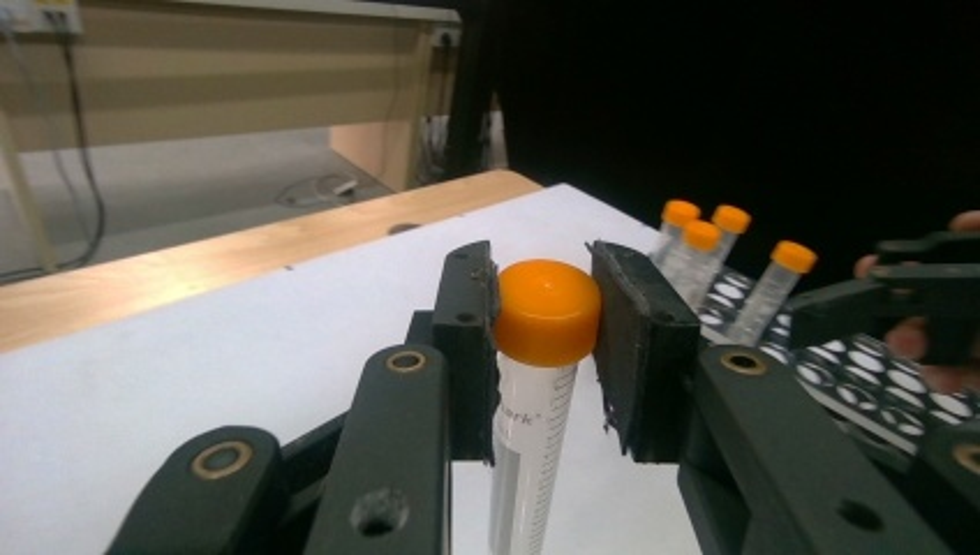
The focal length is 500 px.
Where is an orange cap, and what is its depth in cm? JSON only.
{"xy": [544, 313], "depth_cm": 8.2}
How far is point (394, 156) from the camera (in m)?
1.948
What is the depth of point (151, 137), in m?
1.323
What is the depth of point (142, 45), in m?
1.215
